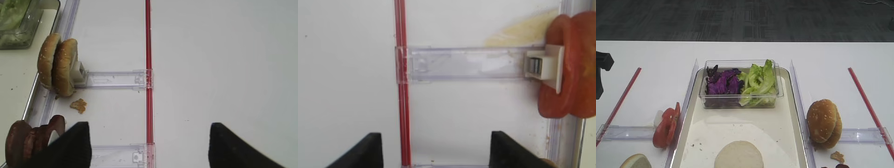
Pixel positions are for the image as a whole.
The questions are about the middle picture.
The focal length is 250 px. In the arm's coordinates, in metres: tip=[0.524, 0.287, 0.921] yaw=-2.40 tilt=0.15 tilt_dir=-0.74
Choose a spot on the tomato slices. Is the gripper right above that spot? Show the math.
Tomato slices: at (568, 65)
Going straight down, the gripper lands at: (436, 86)
Error right in the image ≈ 0.111 m
Error up in the image ≈ 0.028 m
Image right, in the arm's axes = (cos(yaw), sin(yaw)) = (cos(-2.40), sin(-2.40)) = (-0.737, -0.675)
Image up, in the arm's axes = (-sin(yaw), cos(yaw)) = (0.675, -0.737)
Move = error right × image right + error up × image up = 0.111 × (-0.737, -0.675) + 0.028 × (0.675, -0.737) = (-0.063, -0.096) m
New position = tip + move = (0.524, 0.287) + (-0.063, -0.096) = (0.461, 0.191) m
Distance to move = √((-0.063)² + (-0.096)²) = 0.115 m
Lined up (within 0.02 m)? 0.115 ≥ 0.02, so no
